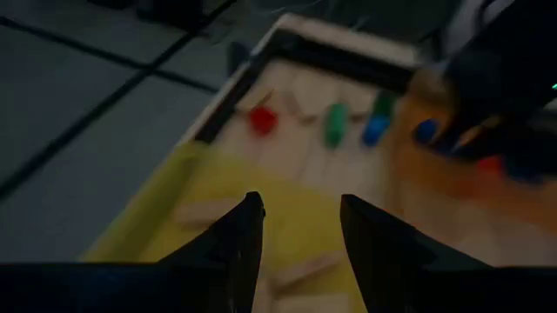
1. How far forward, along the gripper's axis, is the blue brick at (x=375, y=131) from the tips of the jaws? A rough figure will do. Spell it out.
Thirty centimetres.
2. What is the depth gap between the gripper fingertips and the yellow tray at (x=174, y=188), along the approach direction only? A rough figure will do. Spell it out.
Nineteen centimetres.
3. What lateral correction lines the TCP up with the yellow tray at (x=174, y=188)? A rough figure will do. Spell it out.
Left: thirteen centimetres.
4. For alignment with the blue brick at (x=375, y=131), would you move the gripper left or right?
Right.
